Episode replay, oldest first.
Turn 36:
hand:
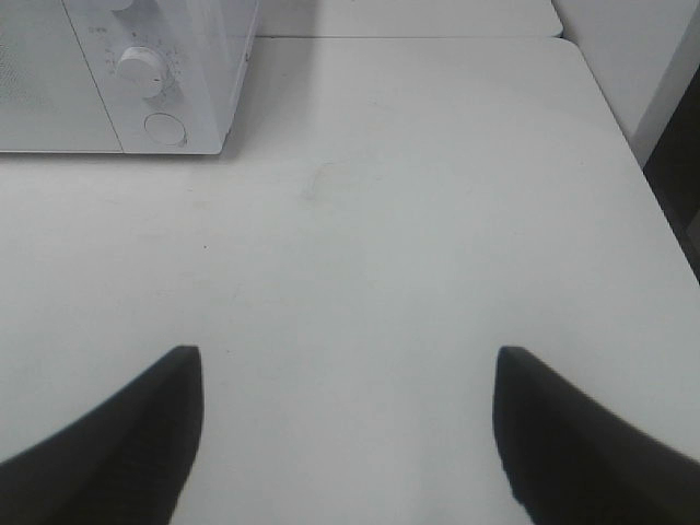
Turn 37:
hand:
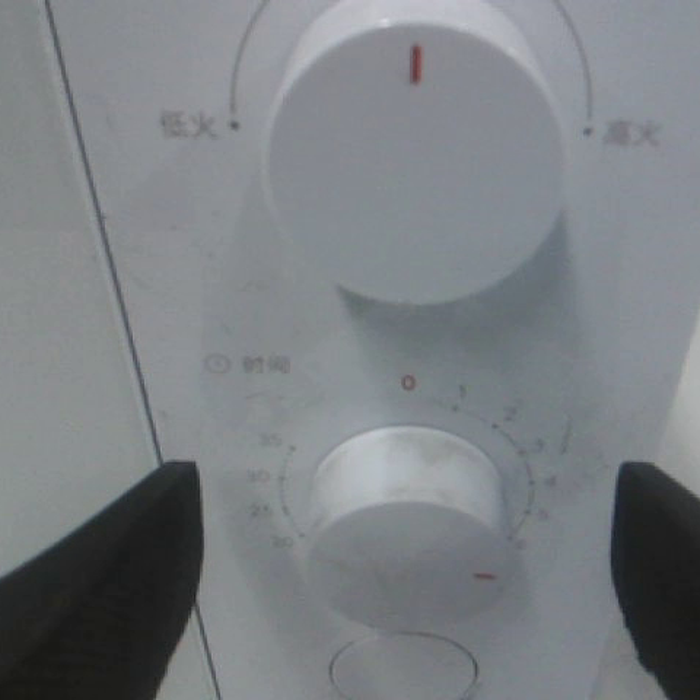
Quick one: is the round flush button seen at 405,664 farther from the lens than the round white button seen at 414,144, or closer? Farther
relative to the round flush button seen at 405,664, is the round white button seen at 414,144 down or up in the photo Up
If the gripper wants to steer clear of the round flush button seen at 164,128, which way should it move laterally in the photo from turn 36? Right
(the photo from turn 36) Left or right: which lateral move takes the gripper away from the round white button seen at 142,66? Right
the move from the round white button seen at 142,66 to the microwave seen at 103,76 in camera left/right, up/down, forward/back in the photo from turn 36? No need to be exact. 0.04 m left / 0.00 m down / 0.03 m forward
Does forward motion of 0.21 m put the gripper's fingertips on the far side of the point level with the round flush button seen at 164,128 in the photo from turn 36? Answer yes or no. No
